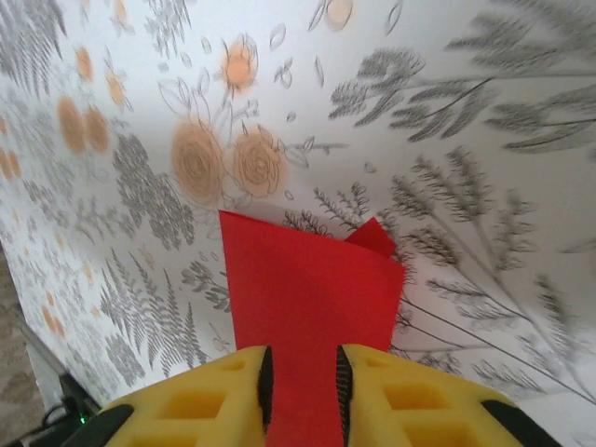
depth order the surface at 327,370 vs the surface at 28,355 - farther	the surface at 28,355
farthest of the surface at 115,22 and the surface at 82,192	the surface at 82,192
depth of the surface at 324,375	16.0 centimetres
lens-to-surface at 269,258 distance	16.0 centimetres
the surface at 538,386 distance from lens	10.3 centimetres
